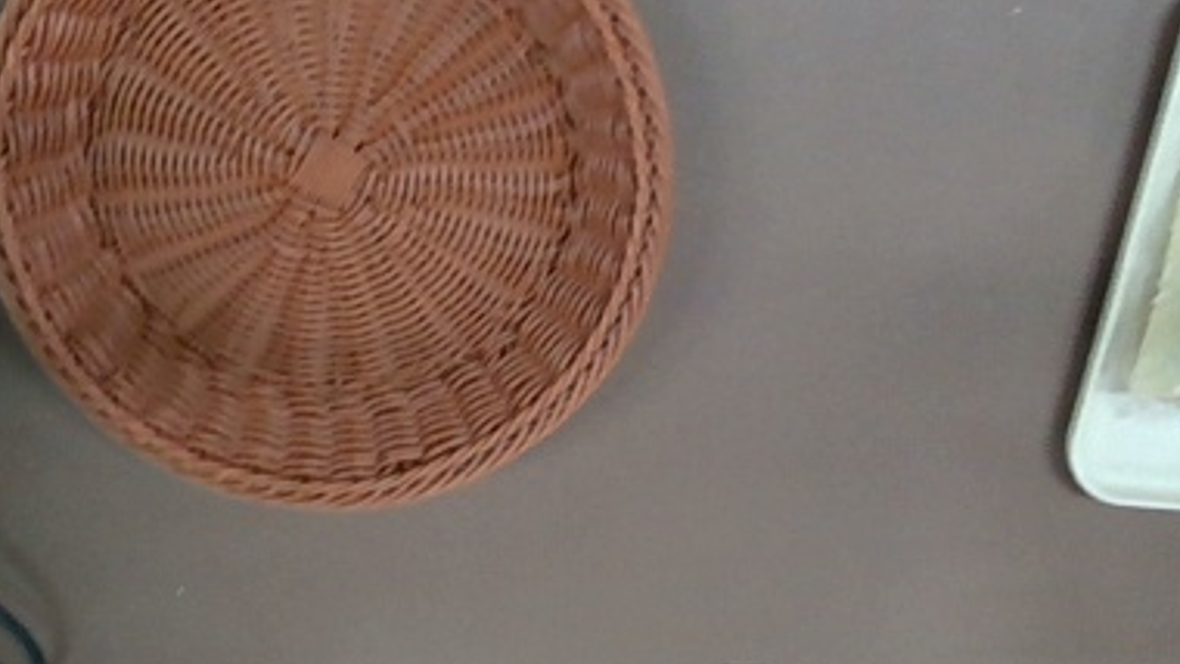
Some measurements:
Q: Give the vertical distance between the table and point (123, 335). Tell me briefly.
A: Its height is 22 mm.
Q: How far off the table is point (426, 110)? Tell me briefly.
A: Its height is 16 mm.
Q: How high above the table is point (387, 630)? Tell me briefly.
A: Its height is 0 mm.
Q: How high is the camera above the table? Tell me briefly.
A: It's 548 mm up.
